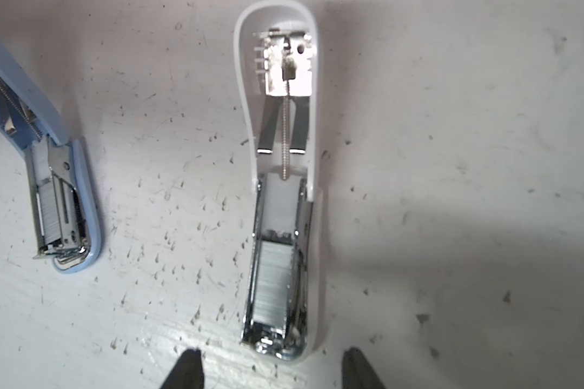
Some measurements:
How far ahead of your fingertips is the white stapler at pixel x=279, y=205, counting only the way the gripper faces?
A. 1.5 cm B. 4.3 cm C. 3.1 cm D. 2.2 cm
B. 4.3 cm

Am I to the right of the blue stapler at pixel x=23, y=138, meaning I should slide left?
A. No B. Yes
B. Yes

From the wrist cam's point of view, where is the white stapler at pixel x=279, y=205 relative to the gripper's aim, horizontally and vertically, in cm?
0.4 cm to the right; 1.8 cm up.

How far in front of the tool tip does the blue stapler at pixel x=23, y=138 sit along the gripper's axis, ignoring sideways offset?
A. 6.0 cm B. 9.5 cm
B. 9.5 cm

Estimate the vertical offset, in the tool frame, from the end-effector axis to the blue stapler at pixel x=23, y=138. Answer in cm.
1.9 cm up.

